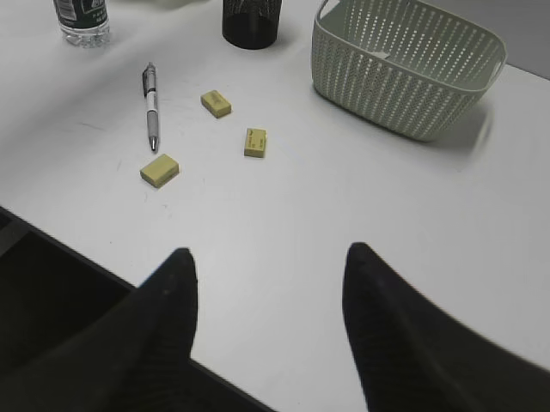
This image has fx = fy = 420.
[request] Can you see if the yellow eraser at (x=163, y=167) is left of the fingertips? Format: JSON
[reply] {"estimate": true}
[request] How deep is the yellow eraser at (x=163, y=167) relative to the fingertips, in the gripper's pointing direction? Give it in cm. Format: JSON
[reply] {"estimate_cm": 29.1}
